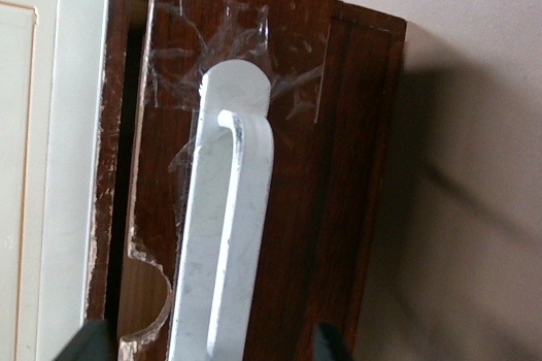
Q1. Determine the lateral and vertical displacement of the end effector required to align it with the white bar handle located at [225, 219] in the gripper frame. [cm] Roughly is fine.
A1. 1 cm to the right, 4 cm up.

